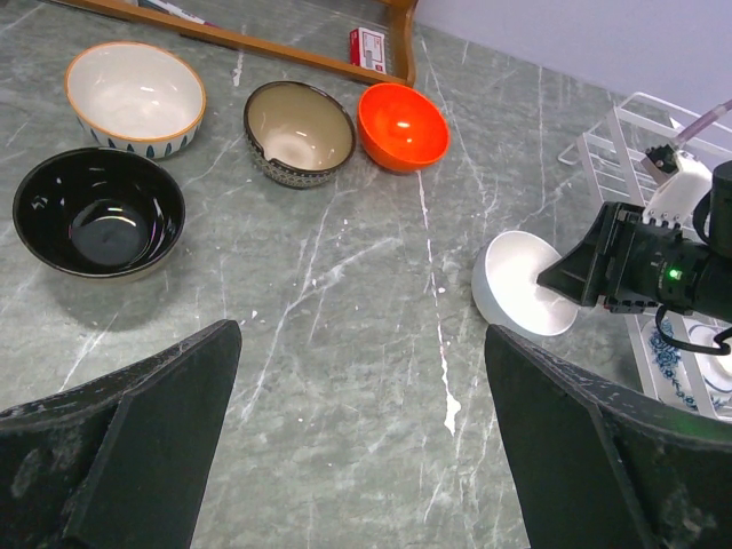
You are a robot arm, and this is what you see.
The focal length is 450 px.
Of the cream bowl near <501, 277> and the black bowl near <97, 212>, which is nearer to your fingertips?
Nearer: the black bowl
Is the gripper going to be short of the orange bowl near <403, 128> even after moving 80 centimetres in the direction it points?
No.
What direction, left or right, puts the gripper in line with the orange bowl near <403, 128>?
Right.
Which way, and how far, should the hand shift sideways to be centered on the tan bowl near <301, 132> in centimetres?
I'd say 7 centimetres left.
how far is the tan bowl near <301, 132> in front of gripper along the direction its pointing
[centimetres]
About 35 centimetres.
